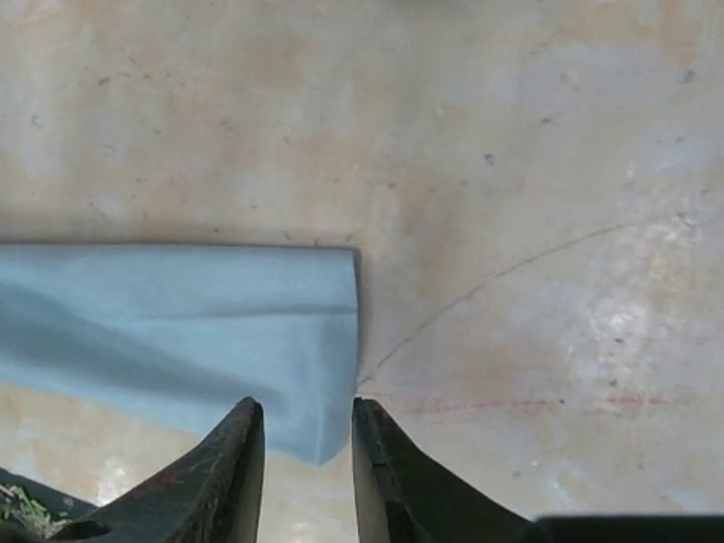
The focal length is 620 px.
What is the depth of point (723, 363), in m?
0.17
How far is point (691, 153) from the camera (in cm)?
15.4
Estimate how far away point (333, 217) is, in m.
0.18
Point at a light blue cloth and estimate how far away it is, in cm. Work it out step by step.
Location: (166, 335)
Opposite edges: (149, 417), (154, 245)
Size in the image = sqrt((154 - 149)**2 + (417 - 245)**2) = 172 px
Real size ~ 5.8 cm
Distance from the camera = focal length * real size / size in the image = 620 * 5.8 / 172 = 20.9 cm
